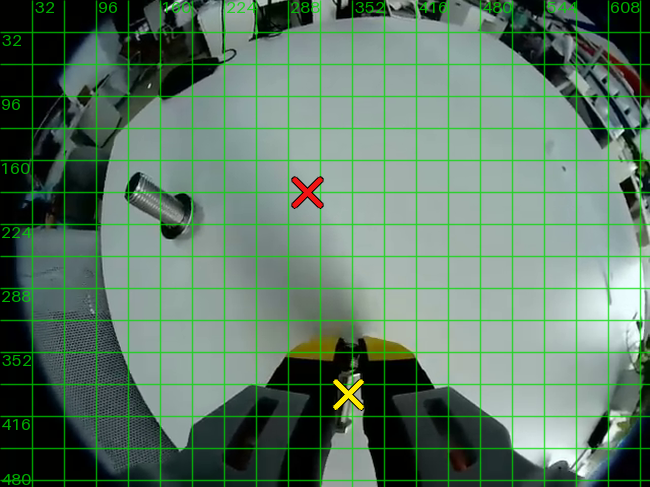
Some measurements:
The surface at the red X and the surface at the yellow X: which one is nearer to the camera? I'd say the surface at the yellow X.
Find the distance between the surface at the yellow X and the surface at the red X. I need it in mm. That's roughly 133 mm.
